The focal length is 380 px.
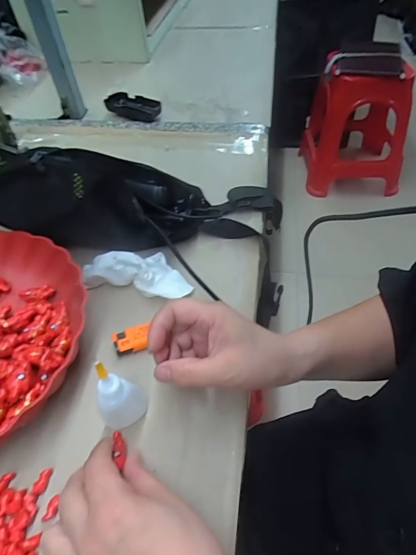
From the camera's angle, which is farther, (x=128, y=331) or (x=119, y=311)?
(x=119, y=311)

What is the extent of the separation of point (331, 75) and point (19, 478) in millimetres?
1610

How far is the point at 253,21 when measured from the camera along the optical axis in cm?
112.8

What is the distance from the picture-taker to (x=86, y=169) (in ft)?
1.257

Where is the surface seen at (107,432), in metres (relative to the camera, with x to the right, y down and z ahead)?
(-0.082, 0.127, 0.313)

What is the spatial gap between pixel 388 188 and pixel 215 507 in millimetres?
1717

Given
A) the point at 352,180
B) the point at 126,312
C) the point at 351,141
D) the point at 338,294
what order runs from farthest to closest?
the point at 351,141 > the point at 352,180 > the point at 338,294 > the point at 126,312

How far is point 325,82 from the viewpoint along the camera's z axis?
1.489 m

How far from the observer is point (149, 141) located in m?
0.622

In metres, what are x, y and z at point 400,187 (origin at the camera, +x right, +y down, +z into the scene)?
(0.875, -0.411, 1.694)

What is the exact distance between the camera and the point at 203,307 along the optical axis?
292 millimetres

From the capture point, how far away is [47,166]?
386 millimetres

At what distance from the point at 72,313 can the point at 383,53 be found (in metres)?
1.679

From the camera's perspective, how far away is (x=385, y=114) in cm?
183.1

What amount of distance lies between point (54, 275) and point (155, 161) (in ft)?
0.987

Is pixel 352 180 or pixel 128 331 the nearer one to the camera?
pixel 128 331

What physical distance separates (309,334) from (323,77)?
1.459 meters

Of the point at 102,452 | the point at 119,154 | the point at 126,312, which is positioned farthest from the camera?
the point at 119,154

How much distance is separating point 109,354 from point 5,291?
0.154 m

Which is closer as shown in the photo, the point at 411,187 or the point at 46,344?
the point at 46,344

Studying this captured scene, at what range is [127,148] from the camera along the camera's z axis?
2.065 ft

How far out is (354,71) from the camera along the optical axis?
142.7 centimetres

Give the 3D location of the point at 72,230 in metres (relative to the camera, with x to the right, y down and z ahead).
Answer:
(-0.154, -0.053, 0.439)
